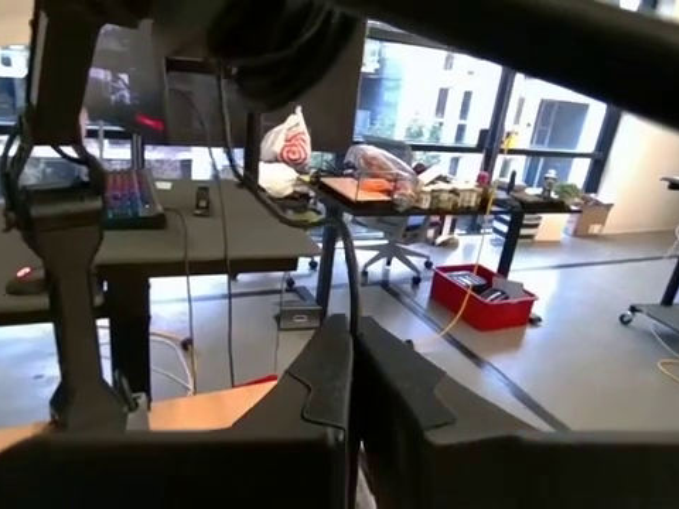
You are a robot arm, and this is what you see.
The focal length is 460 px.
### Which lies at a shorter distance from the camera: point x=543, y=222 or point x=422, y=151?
Point x=422, y=151.

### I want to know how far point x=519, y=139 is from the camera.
4.36 m.

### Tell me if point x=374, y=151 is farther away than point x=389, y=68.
No.

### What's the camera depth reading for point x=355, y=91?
3.39 m.

